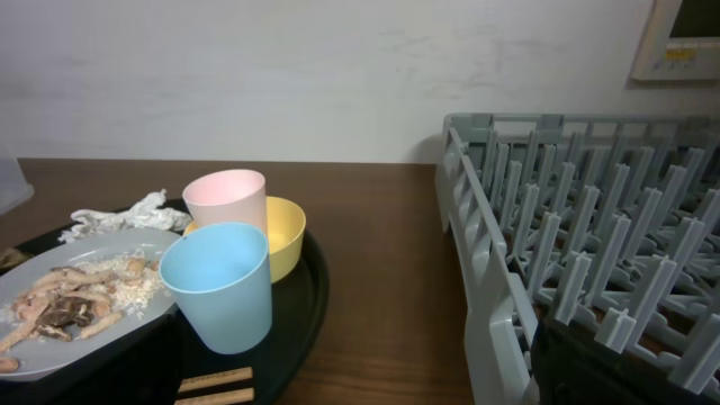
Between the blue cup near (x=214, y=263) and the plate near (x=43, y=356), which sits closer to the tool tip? blue cup
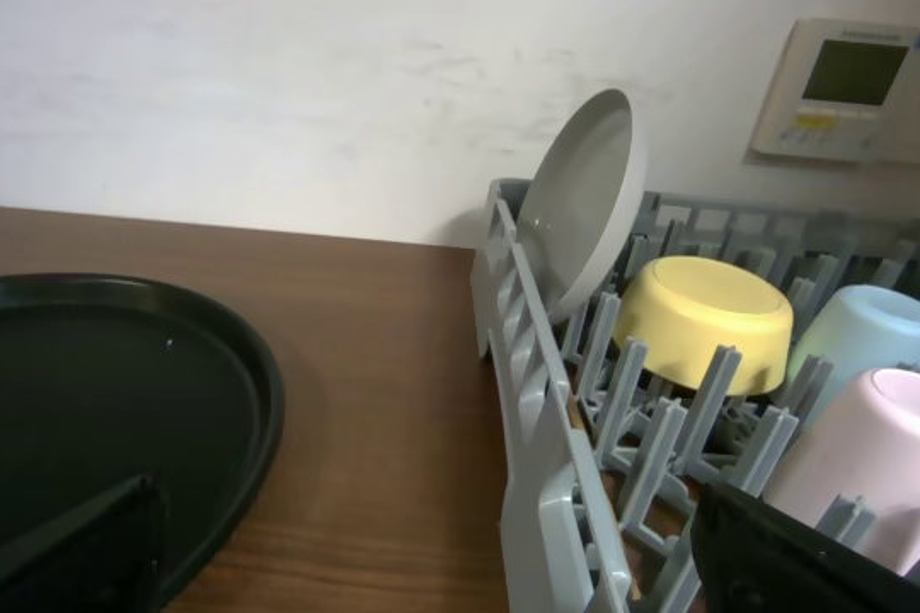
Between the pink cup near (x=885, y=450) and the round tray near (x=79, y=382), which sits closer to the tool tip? pink cup
